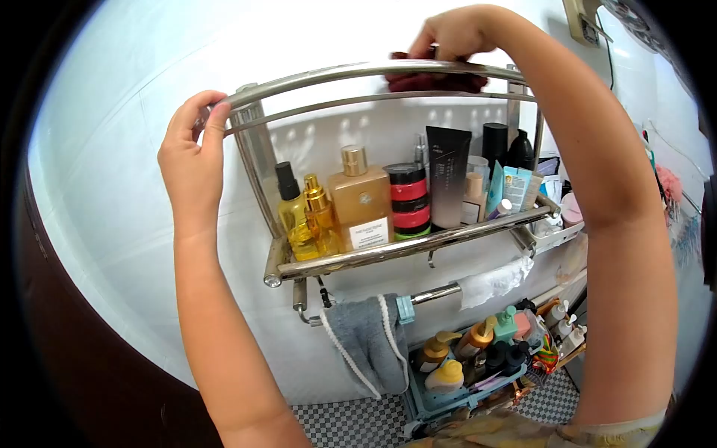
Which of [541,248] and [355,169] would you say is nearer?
[355,169]

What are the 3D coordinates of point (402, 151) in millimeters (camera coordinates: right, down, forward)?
(53, -134, 359)

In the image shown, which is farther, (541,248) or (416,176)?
(541,248)

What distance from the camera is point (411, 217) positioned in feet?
1.019

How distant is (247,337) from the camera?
173 mm

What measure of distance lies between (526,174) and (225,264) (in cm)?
60.4

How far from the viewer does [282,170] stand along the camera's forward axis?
259mm

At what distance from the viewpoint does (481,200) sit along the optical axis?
0.311 m

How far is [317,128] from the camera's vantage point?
0.314m

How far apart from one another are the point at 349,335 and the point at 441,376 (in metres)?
0.315

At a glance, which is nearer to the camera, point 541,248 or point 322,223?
point 322,223

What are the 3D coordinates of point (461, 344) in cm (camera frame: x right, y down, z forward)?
(26.2, 32.1, 56.9)

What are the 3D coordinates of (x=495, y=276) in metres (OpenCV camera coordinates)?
(0.234, 0.082, 0.380)

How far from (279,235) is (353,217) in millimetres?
123

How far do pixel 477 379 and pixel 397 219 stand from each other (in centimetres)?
53.6

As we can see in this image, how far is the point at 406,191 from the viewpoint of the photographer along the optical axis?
289 mm

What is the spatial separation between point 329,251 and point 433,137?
198 millimetres

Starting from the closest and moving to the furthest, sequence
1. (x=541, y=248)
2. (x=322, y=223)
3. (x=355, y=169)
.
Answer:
(x=355, y=169), (x=322, y=223), (x=541, y=248)

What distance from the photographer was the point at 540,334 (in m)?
0.554

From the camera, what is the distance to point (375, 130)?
0.332 m

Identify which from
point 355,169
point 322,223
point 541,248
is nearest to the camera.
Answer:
point 355,169

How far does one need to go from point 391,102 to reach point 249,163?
0.725ft

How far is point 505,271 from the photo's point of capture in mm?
379
